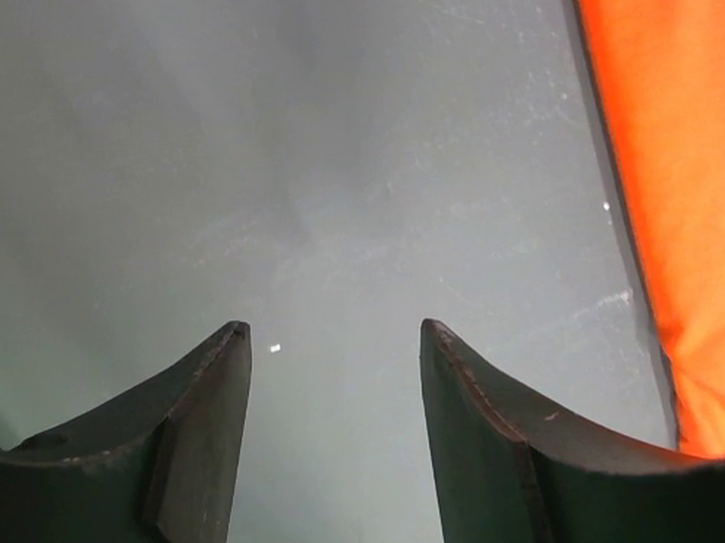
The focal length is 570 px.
1. How far is the point at (242,284) from me, looking through this camera?
A. 6.0 cm B. 11.0 cm C. 20.1 cm
C
2. How far is the point at (711,341) from me, looking through this camera?
A. 22.4 cm B. 11.1 cm C. 5.5 cm
A
3. How far is the point at (605,211) from me, looking through this camera?
A. 51.2 cm B. 32.5 cm C. 20.6 cm
C
4. How far is the point at (255,69) from me, looking through this camera?
A. 33.4 cm B. 16.5 cm
B
